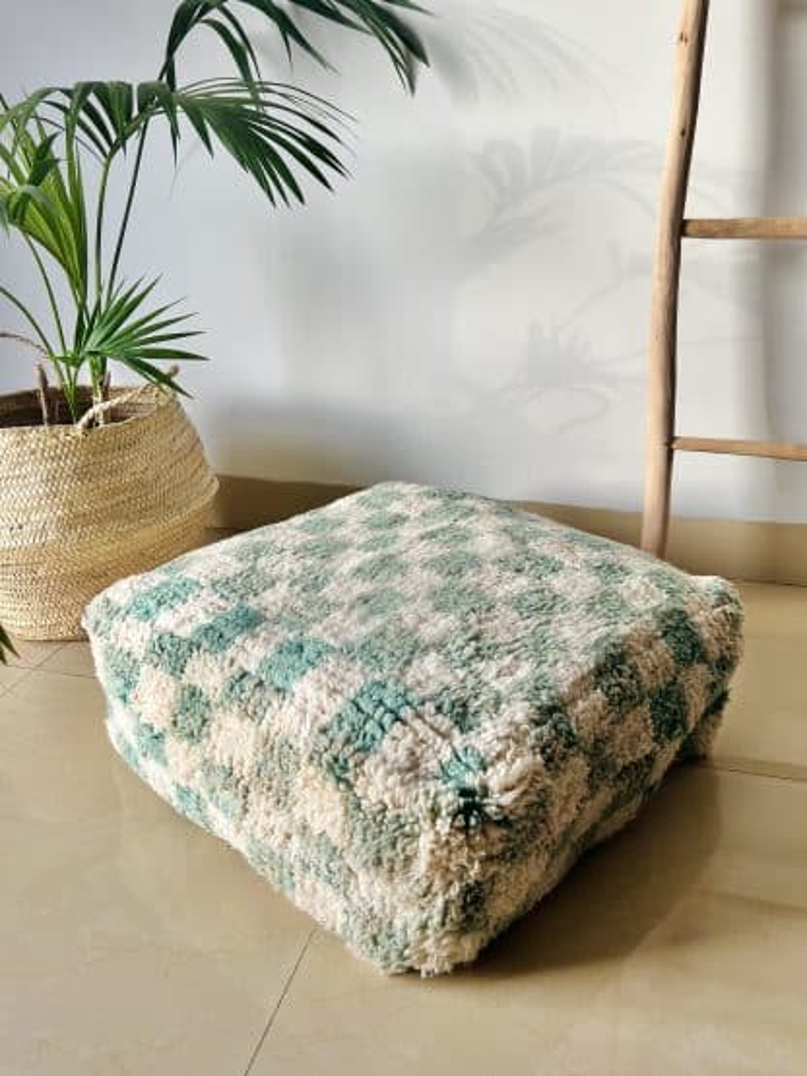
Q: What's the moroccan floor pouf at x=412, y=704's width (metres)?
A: 0.62
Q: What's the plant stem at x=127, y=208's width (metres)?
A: 0.01
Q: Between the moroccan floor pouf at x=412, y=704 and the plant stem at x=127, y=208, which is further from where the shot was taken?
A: plant stem
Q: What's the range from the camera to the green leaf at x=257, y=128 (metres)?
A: 2.46
